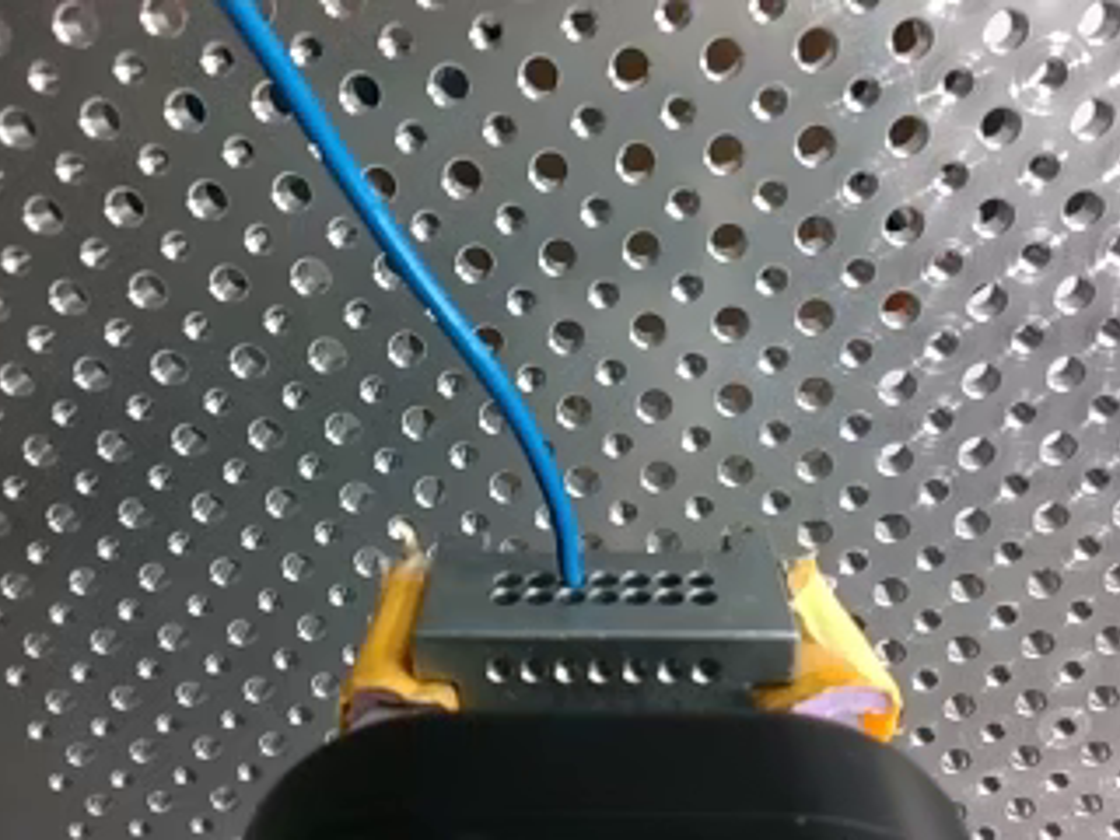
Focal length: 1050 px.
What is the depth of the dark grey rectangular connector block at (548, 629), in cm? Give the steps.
Physical span ≈ 4.0 cm
Opposite edges: (417, 636), (787, 619)
Apparent span = √((787 - 417)² + (636 - 619)²) = 370 px
Depth = focal length × physical span / apparent span = 1050 × 4.0 / 370 = 11.4 cm
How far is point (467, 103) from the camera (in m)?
0.24
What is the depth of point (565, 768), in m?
0.08
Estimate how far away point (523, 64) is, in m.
0.23
